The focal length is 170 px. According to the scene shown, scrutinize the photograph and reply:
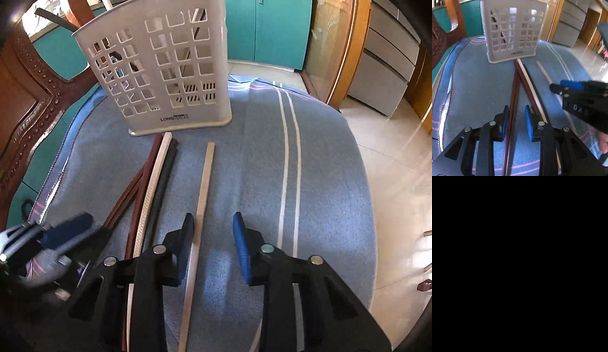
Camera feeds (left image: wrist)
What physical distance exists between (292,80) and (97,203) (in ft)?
4.601

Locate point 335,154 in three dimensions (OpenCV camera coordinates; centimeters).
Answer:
(12.8, -2.2, 13.8)

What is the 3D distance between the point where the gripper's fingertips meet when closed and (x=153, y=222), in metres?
0.051

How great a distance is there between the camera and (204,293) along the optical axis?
98mm

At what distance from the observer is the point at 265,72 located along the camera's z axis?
3.599ft

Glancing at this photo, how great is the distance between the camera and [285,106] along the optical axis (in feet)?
0.595

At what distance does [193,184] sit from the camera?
14.7 cm

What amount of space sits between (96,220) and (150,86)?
0.145 meters

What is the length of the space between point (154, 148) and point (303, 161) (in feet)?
0.487

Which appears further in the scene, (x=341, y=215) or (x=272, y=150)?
(x=272, y=150)

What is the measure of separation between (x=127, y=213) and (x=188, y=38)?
16.2cm

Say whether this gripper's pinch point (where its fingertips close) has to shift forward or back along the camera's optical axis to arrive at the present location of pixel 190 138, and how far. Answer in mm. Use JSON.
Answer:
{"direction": "forward", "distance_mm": 48}

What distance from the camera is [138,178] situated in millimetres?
153

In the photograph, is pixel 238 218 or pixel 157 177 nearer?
pixel 238 218

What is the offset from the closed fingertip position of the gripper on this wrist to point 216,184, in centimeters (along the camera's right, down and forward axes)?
(0.2, -2.9, 1.6)

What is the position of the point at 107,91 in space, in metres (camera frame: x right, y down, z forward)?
(-0.114, -0.091, 0.135)

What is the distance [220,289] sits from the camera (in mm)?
99

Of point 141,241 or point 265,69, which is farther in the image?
point 265,69

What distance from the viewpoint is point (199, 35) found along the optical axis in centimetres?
9.7

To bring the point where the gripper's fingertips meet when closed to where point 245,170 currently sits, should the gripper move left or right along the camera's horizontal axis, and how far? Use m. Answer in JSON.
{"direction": "right", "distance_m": 0.028}

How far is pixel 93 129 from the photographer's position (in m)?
0.196

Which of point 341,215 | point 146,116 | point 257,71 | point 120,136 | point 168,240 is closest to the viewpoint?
point 168,240

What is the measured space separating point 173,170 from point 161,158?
0.057ft

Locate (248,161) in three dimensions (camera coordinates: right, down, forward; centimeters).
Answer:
(3.3, -1.3, 15.2)

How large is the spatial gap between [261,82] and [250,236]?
0.787ft

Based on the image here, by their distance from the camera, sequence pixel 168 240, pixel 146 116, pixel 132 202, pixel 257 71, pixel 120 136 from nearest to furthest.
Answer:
pixel 168 240 < pixel 132 202 < pixel 146 116 < pixel 120 136 < pixel 257 71

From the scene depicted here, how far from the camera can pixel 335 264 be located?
3.58 inches
